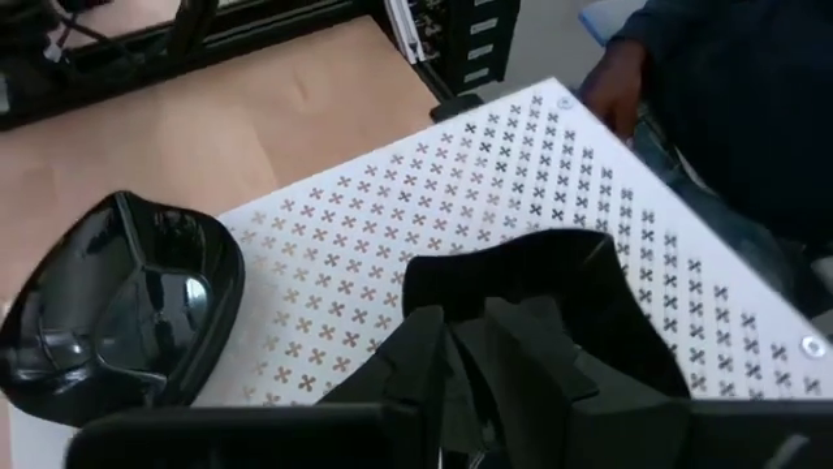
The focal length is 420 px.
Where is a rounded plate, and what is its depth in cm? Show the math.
Position in the image: (117, 313)
Opposite edges: (67, 425), (176, 207)
Apparent size = √((176 - 67)² + (425 - 207)²) = 244 px
Real size ≈ 8.8 cm
Depth = focal length · real size / apparent size = 420 · 8.8 / 244 = 15.1 cm
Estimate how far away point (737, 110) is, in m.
0.523
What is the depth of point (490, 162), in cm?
23.2
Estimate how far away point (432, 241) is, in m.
0.208
